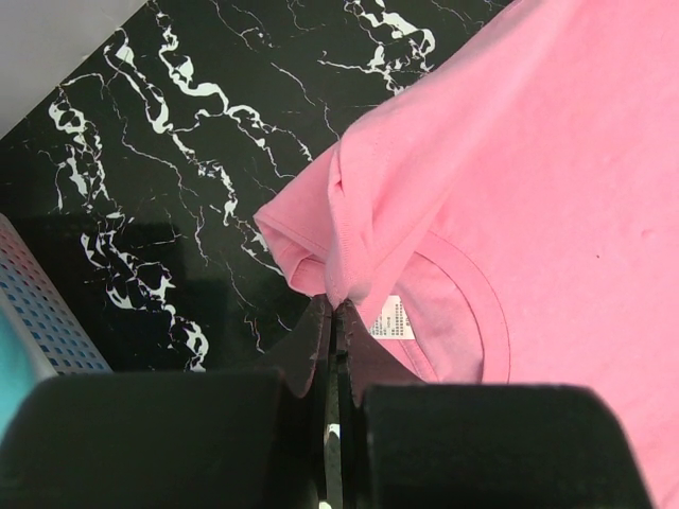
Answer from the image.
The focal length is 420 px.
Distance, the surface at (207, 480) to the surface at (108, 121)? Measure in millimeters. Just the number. 398
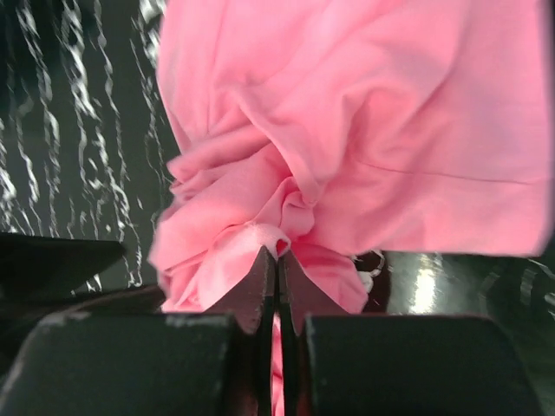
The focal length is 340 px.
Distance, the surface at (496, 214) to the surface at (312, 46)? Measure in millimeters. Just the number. 153
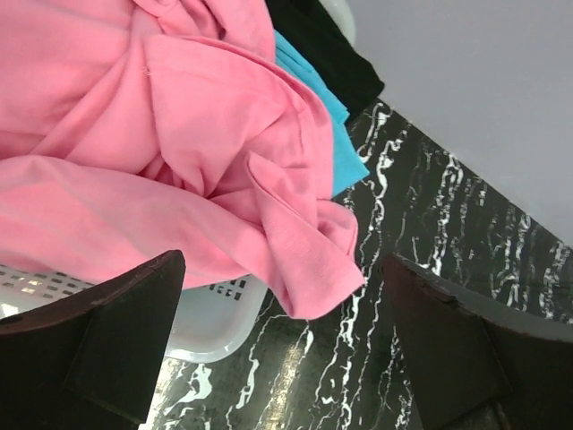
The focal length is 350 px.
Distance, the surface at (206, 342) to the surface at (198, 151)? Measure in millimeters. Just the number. 136
